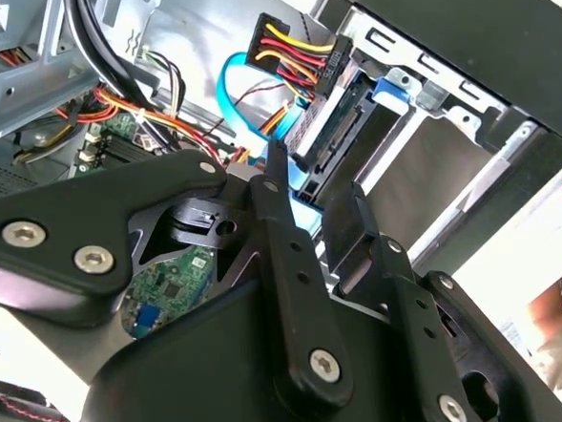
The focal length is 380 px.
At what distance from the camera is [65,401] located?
62 mm

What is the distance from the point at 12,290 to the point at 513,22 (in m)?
0.175

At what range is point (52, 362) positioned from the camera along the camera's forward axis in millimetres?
62

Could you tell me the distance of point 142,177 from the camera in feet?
0.307

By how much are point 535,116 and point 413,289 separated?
110 mm

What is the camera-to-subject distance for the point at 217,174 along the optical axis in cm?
11.0

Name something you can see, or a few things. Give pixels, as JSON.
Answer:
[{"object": "light blue data cable", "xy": [223, 89]}]

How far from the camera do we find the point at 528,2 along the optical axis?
13.6 centimetres

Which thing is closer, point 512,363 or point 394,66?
point 512,363

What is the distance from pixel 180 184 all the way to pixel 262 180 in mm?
29

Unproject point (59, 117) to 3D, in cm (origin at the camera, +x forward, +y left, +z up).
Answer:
(31.4, 18.6, 7.8)

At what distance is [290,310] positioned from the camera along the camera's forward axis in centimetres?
7.2

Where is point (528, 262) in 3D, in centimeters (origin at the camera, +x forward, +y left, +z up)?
(41.7, -27.6, -5.7)

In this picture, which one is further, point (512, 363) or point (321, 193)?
point (321, 193)

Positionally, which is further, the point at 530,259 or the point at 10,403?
the point at 530,259

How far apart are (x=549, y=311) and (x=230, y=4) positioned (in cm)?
49.3

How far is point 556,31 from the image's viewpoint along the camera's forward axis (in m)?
0.141

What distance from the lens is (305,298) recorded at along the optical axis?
0.077 meters
